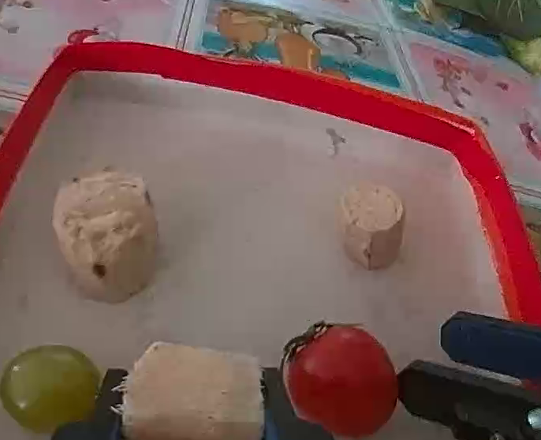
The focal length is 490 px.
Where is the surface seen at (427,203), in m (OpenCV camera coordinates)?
(0.072, -0.008, 0.213)

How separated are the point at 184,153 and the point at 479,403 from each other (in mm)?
143

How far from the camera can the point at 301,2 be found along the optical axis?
0.324 metres

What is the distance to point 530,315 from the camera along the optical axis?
164 millimetres

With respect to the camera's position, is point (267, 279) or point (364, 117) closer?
point (267, 279)

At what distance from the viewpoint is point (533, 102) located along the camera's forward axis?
0.327 meters

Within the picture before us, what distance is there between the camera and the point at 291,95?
21.1 centimetres

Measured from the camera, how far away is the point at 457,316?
155 millimetres

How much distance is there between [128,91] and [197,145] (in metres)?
0.040

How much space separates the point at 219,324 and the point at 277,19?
22.1 cm

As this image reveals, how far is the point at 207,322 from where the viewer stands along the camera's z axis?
151mm

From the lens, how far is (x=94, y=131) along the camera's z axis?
188 millimetres

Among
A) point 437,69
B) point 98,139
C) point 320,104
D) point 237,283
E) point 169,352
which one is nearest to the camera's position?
point 169,352

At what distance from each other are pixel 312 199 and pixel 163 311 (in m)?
0.079

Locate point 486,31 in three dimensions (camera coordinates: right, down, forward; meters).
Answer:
(0.196, -0.167, 0.379)

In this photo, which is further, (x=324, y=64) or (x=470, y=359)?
(x=324, y=64)

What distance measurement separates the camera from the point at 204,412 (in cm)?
9.4
